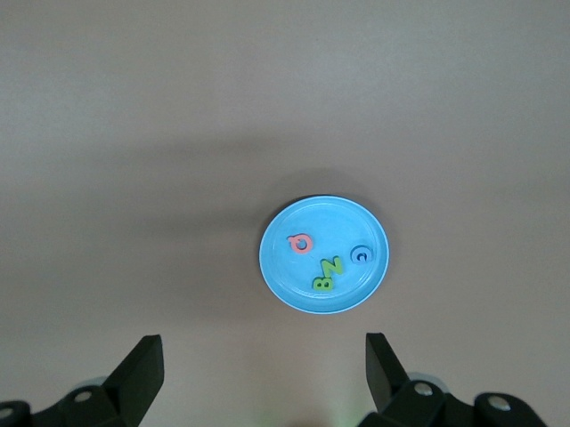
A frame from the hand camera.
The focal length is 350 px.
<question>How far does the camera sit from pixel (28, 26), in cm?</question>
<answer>46.3cm</answer>
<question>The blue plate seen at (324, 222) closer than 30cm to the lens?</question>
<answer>no</answer>
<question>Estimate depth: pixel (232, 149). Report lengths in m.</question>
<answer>0.507m</answer>
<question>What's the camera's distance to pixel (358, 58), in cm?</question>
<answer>46.6cm</answer>
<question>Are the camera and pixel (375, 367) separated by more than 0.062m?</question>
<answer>yes</answer>
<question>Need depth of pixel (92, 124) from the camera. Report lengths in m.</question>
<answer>0.500m</answer>
